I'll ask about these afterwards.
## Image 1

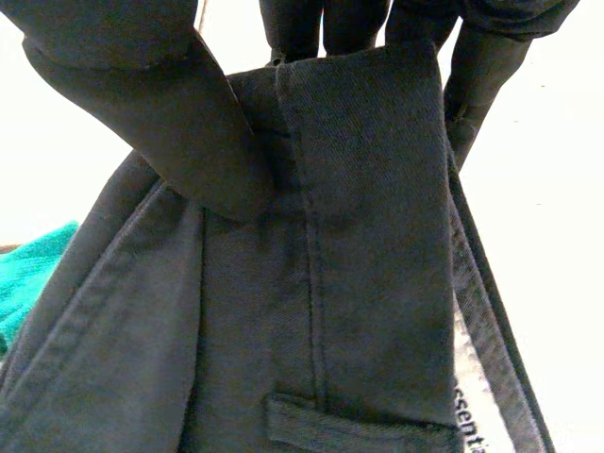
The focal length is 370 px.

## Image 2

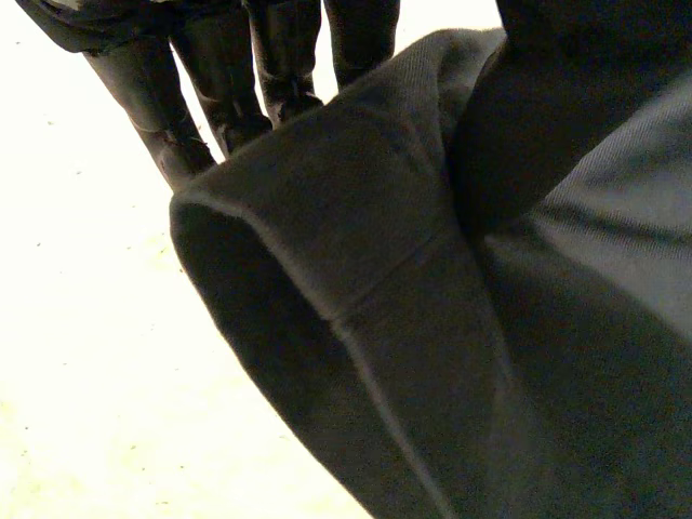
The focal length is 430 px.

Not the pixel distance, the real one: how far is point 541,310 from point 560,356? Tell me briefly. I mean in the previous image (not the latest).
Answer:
About 7.1 cm.
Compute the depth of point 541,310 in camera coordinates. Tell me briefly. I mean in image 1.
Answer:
Somewhere near 56.9 cm.
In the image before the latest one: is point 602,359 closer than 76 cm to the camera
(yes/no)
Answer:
Yes
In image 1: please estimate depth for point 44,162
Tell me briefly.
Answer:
That's 59.3 cm.
